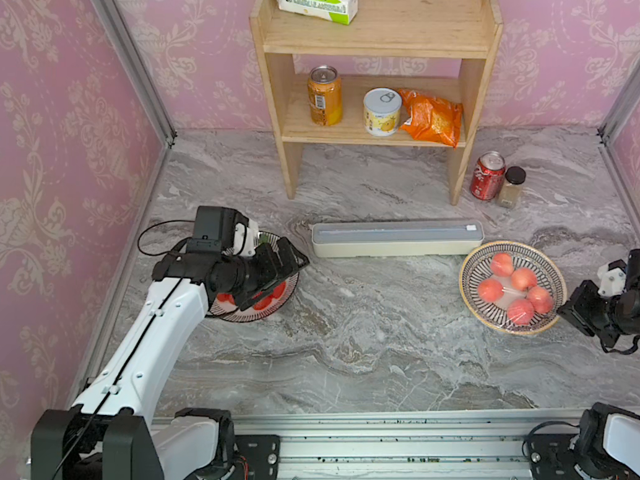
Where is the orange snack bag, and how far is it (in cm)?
(430, 118), 89.1 cm
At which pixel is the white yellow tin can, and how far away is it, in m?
(382, 106), 0.902 m
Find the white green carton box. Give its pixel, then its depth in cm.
(337, 4), 77.3 cm
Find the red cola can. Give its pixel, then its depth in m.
(487, 178), 1.026 m
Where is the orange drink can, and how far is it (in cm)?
(324, 88), 86.6 cm
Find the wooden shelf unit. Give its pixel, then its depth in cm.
(379, 66), 110.5 cm
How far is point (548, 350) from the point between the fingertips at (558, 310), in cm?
7.7
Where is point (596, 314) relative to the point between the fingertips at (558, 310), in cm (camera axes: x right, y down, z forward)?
1.2, -2.7, -11.7
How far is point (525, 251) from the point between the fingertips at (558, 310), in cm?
14.1
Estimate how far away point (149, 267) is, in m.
0.983
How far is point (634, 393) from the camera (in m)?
0.818
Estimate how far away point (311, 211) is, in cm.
107.0
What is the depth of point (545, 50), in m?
1.068
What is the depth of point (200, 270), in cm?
58.2
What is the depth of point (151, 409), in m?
0.458
